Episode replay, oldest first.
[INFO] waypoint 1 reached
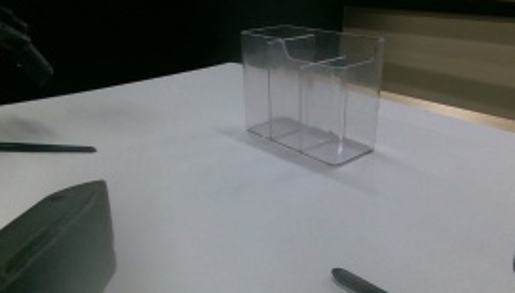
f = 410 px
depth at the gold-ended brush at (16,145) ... 0.42 metres.
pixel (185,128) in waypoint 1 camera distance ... 0.45 metres.
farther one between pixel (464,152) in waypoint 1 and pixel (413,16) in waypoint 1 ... Pixel (413,16) in waypoint 1.
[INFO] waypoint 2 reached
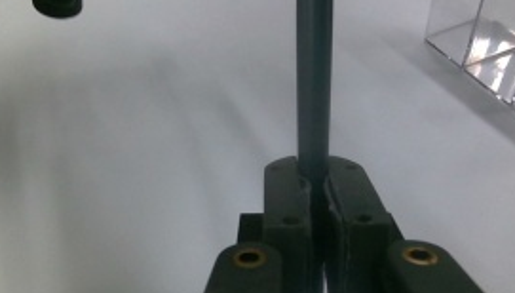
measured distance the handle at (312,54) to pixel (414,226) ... 0.14 metres.
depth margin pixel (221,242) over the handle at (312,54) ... 0.12 metres.
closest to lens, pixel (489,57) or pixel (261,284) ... Pixel (261,284).
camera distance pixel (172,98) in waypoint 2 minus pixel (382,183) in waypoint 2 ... 0.07 metres.
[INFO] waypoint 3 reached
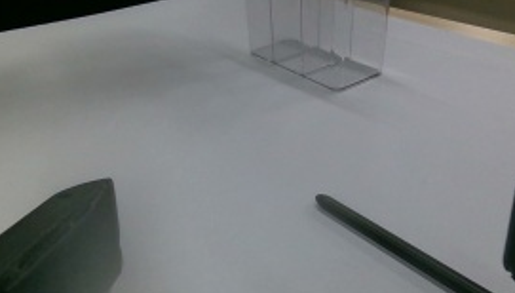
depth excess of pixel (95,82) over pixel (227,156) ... 0.12 metres.
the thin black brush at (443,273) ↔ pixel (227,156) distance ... 0.15 metres.
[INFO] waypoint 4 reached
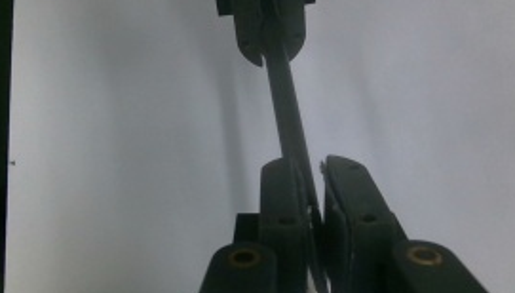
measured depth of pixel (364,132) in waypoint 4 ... 0.20 metres.
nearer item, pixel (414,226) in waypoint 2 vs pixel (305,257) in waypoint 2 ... Pixel (305,257) in waypoint 2.
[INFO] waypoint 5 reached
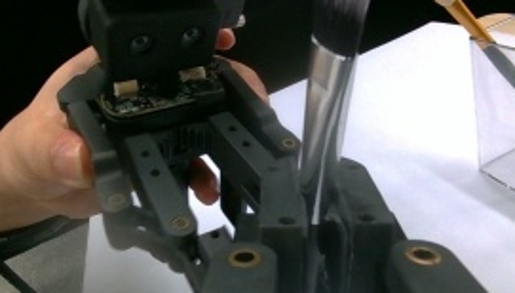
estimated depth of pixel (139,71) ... 0.17 metres.
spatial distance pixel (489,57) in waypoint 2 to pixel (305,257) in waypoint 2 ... 0.21 metres.
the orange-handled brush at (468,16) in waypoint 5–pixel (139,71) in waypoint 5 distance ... 0.19 metres.
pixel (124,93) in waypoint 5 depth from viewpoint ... 0.17 metres.
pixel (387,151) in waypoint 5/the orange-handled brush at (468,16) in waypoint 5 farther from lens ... Pixel (387,151) in waypoint 5.
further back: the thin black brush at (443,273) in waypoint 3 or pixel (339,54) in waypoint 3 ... Pixel (339,54) in waypoint 3.
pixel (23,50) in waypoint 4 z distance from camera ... 0.21 metres.
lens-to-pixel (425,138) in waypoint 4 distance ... 0.20 metres.
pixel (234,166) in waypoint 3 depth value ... 0.26 metres.
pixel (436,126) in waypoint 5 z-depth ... 0.35 metres.
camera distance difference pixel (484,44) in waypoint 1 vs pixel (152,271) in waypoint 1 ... 1.13 metres.
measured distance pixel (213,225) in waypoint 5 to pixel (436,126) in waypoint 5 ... 0.21 metres.
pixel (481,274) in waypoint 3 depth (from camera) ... 0.17 metres.
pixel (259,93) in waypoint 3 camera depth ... 0.34 metres.
